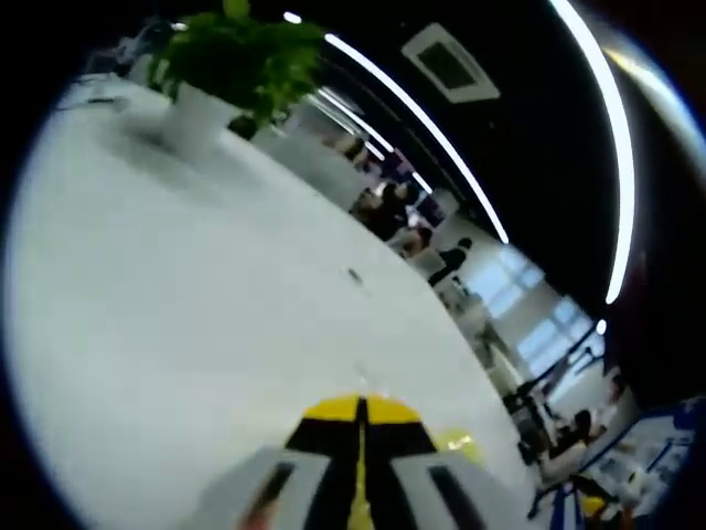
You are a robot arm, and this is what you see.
Tell me if the spot at (451, 400) is nearer to the camera than 700 millimeters.
1. No 2. Yes
Answer: 2.
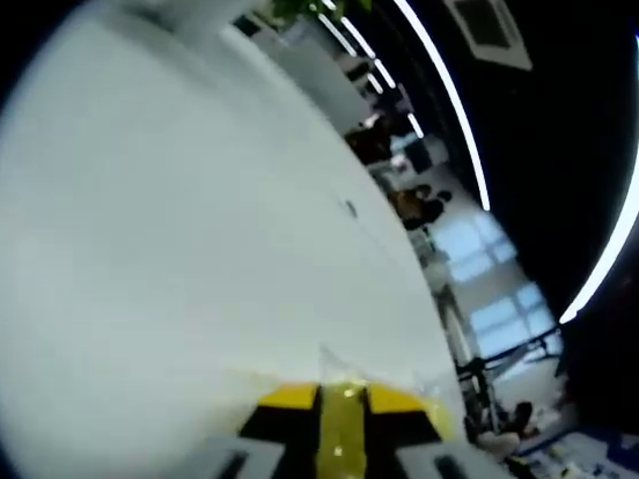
Tell me if the spot at (402, 361) is nearer to the camera than 430 millimeters.
1. No 2. Yes
Answer: 2.
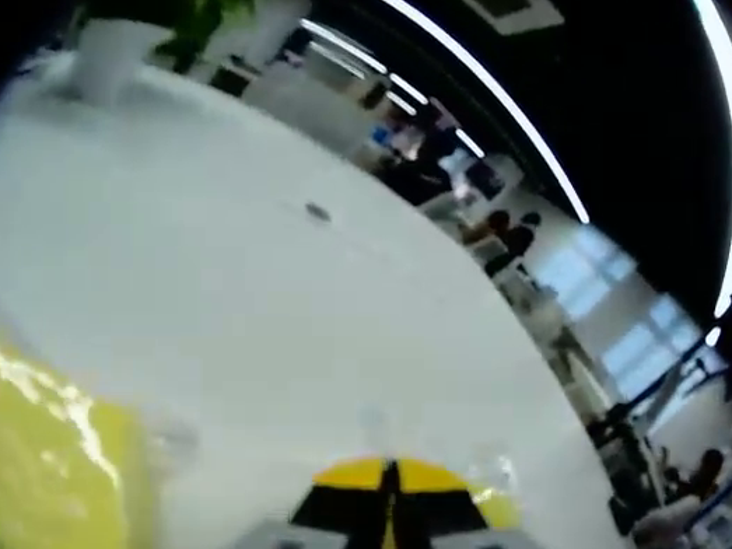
Tell me if the spot at (500, 216) is nearer to the camera than 2000 millimeters.
1. No 2. Yes
Answer: 1.
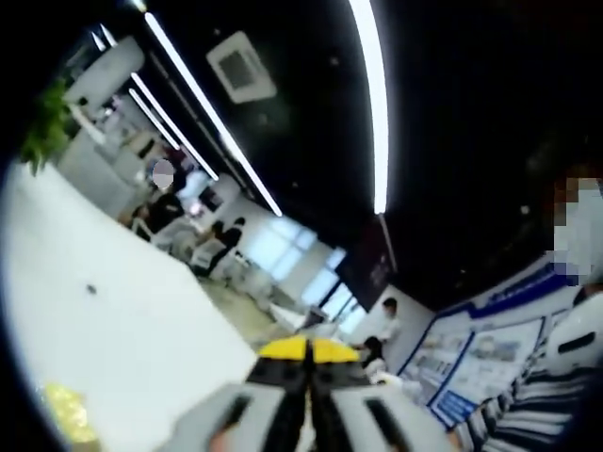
Tell me if the spot at (223, 119) is nearer to the camera than 6000 millimeters.
1. No 2. Yes
Answer: 2.
